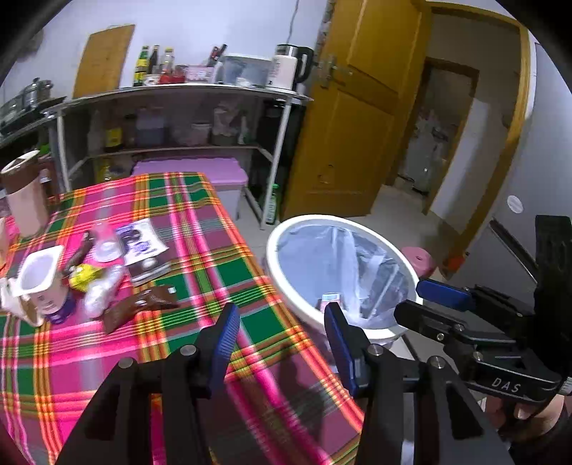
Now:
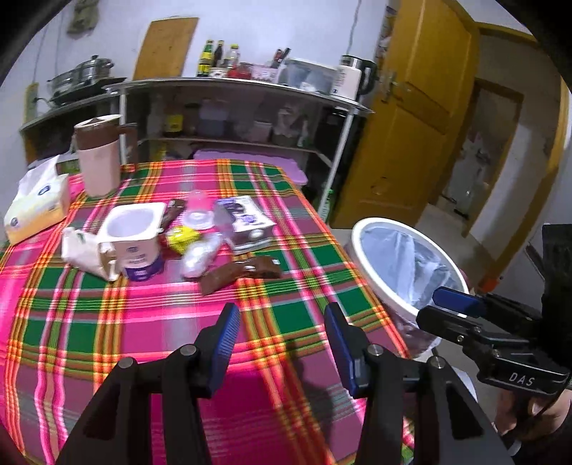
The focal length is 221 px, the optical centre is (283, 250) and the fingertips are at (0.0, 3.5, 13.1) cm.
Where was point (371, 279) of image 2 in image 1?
[284, 294]
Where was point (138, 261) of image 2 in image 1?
[49, 307]
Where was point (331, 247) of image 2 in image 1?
[241, 261]
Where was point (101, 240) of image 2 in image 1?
[18, 293]
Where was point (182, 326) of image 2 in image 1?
[91, 367]
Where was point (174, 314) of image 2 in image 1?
[85, 355]
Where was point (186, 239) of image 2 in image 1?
[86, 278]
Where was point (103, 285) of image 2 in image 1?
[34, 331]
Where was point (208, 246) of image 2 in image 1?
[106, 283]
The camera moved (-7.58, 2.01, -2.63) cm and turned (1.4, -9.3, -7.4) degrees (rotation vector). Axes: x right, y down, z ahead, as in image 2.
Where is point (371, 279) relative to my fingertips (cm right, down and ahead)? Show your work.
In image 1: (284, 294)
Lens distortion: too large to triangulate
Estimated depth ≈ 25.5 cm
Right of the camera ≈ 10.8 cm
Down from the camera ≈ 3.6 cm
From the fingertips = (right, down, depth) − fingertips = (10.8, 3.6, 25.5) − (0.0, 3.5, 13.1) = (10.8, 0.1, 12.4) cm
Would closing now pinch that exact spot? no
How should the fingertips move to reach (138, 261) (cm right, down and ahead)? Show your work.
In image 1: (49, 307)
Lens distortion: too large to triangulate
Estimated depth ≈ 17.3 cm
Right of the camera ≈ -13.5 cm
Down from the camera ≈ 1.0 cm
From the fingertips = (right, down, depth) − fingertips = (-13.5, 1.0, 17.3) − (0.0, 3.5, 13.1) = (-13.5, -2.5, 4.2) cm
Would closing now pinch that exact spot? no
